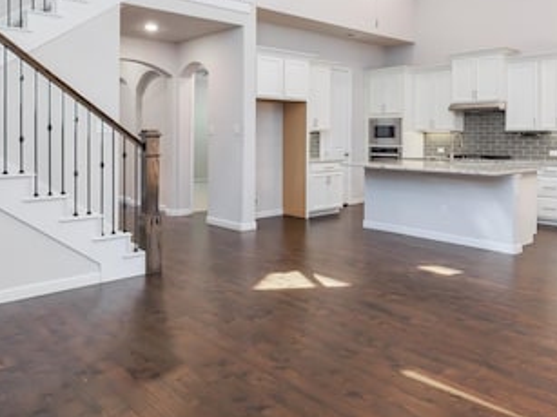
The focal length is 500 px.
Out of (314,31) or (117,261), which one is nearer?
(117,261)

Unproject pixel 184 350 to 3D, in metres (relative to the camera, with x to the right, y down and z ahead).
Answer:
(-0.55, 0.84, 3.28)

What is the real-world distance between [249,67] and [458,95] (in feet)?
11.8

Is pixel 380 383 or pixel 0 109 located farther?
pixel 0 109

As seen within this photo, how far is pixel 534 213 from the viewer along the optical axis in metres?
6.03

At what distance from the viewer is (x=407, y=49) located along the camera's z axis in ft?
30.9

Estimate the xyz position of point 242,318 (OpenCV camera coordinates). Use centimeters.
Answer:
(-23, 76, 378)

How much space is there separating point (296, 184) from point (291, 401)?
225 inches

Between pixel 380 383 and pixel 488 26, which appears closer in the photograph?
pixel 380 383

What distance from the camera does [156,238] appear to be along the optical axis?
490 cm

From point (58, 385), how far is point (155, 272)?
2058mm

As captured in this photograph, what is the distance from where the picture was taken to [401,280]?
15.0 feet

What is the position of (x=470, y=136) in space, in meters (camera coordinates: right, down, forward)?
(3.41, -1.27, 8.47)

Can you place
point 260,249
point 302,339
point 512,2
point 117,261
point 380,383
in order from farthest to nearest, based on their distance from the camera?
point 512,2 > point 260,249 > point 117,261 > point 302,339 > point 380,383

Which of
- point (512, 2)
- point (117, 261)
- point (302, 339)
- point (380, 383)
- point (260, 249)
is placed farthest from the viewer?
point (512, 2)

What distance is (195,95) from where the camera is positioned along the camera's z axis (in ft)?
29.1

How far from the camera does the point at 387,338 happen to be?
3.34 meters

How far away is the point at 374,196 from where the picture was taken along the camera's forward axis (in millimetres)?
6955

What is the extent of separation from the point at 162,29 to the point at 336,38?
330 centimetres

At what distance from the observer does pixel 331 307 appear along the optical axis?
12.9 ft

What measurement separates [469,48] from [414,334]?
6678 millimetres

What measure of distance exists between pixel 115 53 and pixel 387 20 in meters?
5.21

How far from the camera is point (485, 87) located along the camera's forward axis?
25.1 feet
